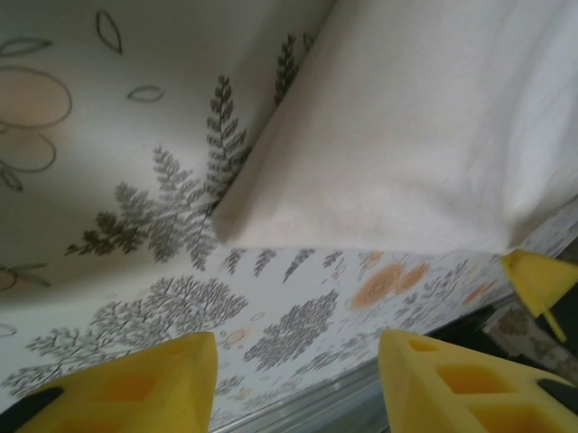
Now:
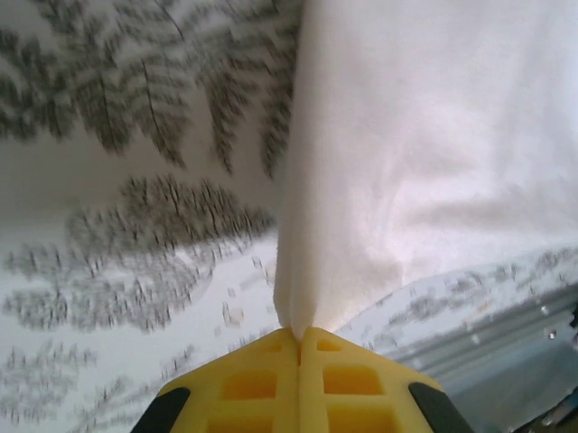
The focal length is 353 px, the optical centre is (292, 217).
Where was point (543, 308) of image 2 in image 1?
hidden
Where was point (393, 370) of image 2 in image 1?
on the gripper
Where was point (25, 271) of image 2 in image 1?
[43, 348]
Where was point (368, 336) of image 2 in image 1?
[277, 383]
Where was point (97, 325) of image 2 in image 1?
hidden
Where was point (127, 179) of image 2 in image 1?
[160, 278]
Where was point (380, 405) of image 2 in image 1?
on the gripper
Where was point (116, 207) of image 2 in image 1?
[142, 297]
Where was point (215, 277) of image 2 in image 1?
hidden
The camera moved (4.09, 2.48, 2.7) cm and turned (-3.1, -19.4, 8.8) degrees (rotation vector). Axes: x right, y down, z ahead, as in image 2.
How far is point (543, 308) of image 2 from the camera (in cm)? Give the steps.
Same point in image 1: hidden, so can't triangulate
Depth ≈ 30.1 cm
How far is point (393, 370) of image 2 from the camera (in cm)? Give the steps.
Same point in image 1: it moves with the camera, so can't triangulate
Depth ≈ 6.8 cm
